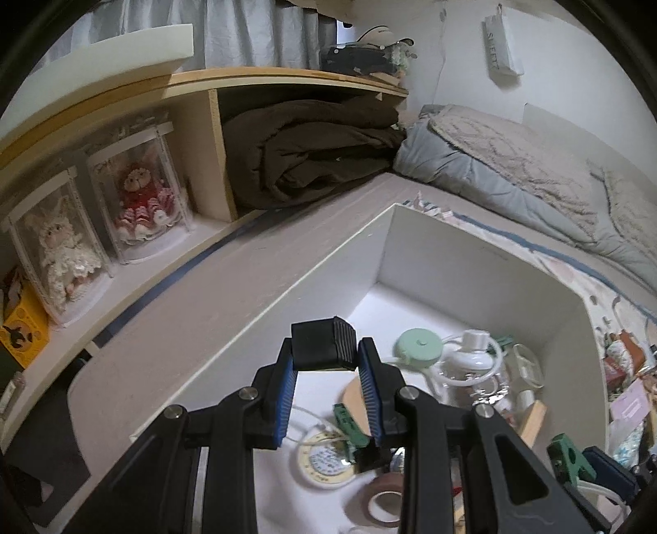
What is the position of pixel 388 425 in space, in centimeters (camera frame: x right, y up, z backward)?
(1.9, -4.3, -6.6)

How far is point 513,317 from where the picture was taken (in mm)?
237

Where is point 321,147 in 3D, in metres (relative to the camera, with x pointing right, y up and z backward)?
(-0.008, 0.243, -0.409)

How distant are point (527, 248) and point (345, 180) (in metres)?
0.415

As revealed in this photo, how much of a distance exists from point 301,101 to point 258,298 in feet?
1.185

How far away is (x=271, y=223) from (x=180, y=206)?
18.0 centimetres

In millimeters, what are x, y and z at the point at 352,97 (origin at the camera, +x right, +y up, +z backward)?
(81, 574, -628)

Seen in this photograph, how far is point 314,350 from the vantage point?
0.344ft

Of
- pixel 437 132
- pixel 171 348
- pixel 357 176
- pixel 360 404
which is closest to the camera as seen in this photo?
pixel 360 404

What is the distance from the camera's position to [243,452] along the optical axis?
53 millimetres

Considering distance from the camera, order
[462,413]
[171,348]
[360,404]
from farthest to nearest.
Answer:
[171,348], [360,404], [462,413]

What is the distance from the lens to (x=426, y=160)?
64.8cm

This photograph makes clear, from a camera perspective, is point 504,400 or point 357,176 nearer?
point 504,400

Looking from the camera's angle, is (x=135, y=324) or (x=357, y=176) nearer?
(x=135, y=324)

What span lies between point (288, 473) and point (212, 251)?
36.8cm

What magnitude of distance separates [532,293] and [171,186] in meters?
0.536

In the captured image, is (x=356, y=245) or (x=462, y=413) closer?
(x=462, y=413)

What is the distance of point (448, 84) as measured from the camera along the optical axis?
0.768 metres

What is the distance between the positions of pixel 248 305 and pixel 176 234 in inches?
8.50

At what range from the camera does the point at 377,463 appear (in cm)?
14.4

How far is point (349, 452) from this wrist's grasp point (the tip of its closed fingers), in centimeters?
10.0

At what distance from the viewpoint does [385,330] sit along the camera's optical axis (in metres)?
0.277

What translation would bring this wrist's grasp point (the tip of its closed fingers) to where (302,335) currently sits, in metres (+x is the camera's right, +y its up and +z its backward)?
(-0.010, 0.011, 0.020)

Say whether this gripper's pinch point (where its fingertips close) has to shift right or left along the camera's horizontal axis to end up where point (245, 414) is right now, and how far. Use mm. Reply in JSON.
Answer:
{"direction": "left", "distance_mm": 25}

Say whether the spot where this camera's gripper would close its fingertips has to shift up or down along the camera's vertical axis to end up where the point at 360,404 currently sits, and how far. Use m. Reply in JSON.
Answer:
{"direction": "down", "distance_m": 0.068}

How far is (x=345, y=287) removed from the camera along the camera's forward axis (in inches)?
9.23

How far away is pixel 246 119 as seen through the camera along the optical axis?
0.354 meters
